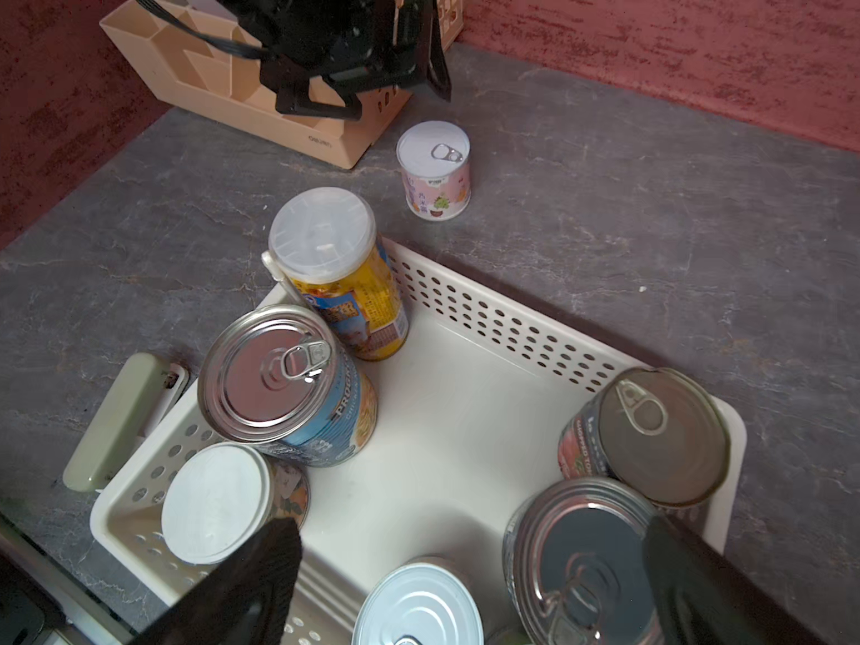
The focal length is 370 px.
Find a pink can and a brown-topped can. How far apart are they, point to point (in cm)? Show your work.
Pink can: pixel (433, 144), depth ≈ 38.9 cm
Brown-topped can: pixel (648, 434), depth ≈ 21.4 cm
Difference across the image ≈ 27.1 cm
Depth difference = 38.9 - 21.4 = 17.5 cm
Straight-line distance = √(difference across the image² + depth difference²) = √(27.1² + 17.5²) = 32.3 cm
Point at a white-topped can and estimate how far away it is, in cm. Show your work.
Position in the image: (418, 626)
Edge pixels: (359, 612), (478, 612)
Apparent size = 478 - 359 = 119 px
True size ≈ 7.0 cm
Depth = focal length × true size / apparent size = 370 × 7.0 / 119 = 21.8 cm
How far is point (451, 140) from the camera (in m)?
0.39
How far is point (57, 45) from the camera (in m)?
0.45
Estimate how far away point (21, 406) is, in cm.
34.5
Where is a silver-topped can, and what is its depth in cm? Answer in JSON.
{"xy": [285, 392], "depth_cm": 23.1}
